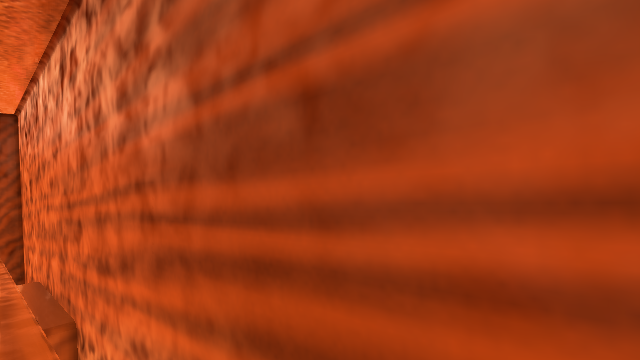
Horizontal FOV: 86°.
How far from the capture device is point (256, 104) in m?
0.155

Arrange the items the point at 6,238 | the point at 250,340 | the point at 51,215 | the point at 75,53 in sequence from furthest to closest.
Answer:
the point at 6,238, the point at 51,215, the point at 75,53, the point at 250,340

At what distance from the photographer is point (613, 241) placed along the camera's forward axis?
0.070 metres

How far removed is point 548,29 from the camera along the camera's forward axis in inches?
3.02

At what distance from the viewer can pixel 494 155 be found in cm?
8.5

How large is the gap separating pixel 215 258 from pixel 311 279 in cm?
7.4

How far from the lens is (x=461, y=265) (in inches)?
3.62

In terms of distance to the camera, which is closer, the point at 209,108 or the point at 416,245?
the point at 416,245

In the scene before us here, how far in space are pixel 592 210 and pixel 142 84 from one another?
273mm

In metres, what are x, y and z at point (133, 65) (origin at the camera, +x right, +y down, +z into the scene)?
(-0.145, -0.089, 0.265)

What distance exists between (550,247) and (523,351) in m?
0.027

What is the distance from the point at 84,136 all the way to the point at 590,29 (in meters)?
0.446

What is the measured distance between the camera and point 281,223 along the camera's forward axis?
14.5 centimetres

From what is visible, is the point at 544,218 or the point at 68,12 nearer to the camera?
the point at 544,218

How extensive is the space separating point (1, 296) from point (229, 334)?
1.315 ft

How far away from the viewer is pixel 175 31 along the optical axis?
21.1 centimetres

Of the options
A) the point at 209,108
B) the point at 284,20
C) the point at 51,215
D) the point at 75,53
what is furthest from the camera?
the point at 51,215

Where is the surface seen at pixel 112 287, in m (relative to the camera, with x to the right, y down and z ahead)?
(-0.196, 0.102, 0.322)

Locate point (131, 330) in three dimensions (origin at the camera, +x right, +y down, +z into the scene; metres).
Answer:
(-0.158, 0.127, 0.287)

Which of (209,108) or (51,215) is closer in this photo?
(209,108)

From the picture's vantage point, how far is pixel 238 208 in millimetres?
167

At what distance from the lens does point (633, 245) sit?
68 millimetres

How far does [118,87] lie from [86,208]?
6.73 inches
